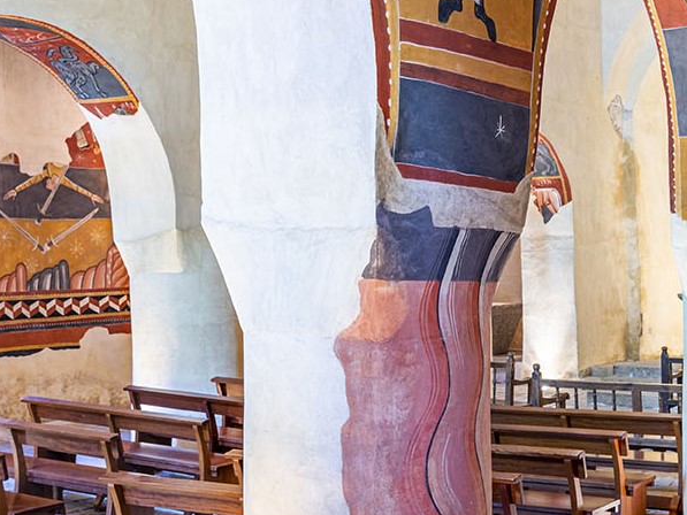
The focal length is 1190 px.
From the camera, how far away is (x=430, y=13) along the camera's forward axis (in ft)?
13.6

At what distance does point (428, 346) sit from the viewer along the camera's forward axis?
4173 millimetres

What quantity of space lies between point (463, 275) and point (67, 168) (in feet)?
35.1

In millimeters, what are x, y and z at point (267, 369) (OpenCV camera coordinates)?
(-258, 387, 4174)

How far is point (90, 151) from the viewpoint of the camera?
1457cm

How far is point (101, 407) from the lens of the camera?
8.10m

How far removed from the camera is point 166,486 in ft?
19.0

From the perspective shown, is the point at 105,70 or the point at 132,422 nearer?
the point at 132,422

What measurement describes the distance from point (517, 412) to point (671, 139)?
7.23 ft

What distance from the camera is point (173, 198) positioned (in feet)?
34.0

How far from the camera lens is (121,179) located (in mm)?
10633

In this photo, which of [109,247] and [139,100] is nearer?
[139,100]

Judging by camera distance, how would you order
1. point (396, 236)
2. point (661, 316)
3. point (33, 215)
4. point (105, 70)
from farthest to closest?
point (661, 316), point (33, 215), point (105, 70), point (396, 236)

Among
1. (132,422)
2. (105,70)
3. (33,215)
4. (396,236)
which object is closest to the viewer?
(396,236)

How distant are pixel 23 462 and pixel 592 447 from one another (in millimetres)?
3462

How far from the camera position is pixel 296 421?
410cm

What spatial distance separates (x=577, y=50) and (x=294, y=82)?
466 inches

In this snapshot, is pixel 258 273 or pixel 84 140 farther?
pixel 84 140

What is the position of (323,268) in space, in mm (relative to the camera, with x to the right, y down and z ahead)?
(-63, 36, 4046)

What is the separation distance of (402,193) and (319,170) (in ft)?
0.96

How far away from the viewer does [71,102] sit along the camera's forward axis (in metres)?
14.3

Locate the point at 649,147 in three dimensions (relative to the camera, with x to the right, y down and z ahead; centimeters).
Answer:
(434, -156, 1647)

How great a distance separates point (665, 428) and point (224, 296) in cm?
425
